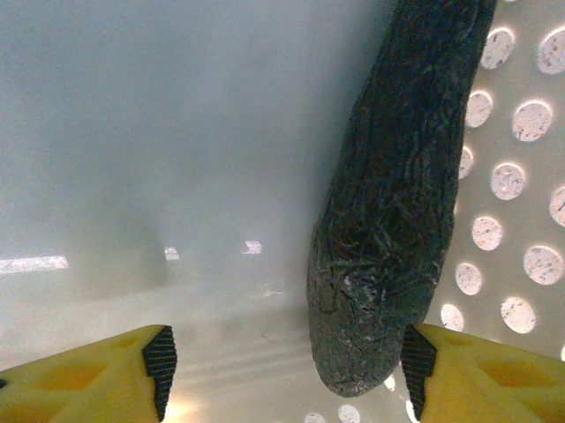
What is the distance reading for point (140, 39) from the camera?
0.076 meters

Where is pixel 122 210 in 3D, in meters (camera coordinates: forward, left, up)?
(0.092, 0.043, 0.001)

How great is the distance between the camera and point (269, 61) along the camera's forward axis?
8.7 centimetres

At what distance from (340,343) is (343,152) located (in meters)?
0.058

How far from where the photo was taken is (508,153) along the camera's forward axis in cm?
8.5

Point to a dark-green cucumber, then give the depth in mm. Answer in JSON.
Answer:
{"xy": [397, 195], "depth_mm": 86}

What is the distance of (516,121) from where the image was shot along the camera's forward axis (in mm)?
82

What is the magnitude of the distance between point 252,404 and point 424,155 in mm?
118

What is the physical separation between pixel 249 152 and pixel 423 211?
0.049 m

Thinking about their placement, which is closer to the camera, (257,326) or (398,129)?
(398,129)

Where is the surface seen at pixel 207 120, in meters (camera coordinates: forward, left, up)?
(0.089, 0.020, 0.024)

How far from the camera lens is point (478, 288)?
0.316 ft

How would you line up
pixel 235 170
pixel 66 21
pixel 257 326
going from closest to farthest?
1. pixel 66 21
2. pixel 235 170
3. pixel 257 326

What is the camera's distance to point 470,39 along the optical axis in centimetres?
7.8

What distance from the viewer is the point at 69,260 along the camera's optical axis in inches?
3.68

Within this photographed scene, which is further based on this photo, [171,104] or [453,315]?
[453,315]

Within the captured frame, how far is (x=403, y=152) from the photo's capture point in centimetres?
8.4

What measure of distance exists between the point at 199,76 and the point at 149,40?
0.042 feet
